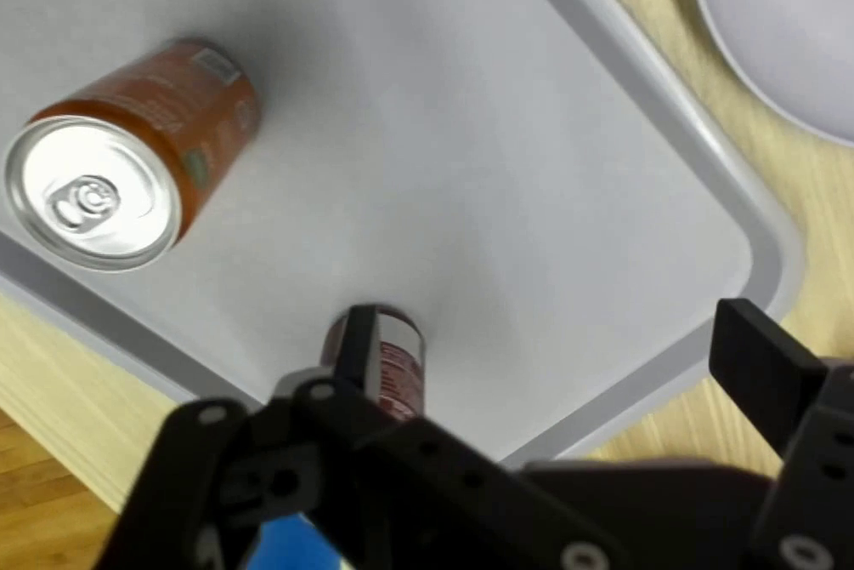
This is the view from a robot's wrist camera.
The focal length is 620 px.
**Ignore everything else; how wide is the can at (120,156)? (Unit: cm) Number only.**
5.7

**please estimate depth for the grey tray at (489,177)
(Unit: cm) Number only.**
30.2

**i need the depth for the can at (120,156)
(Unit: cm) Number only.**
18.6

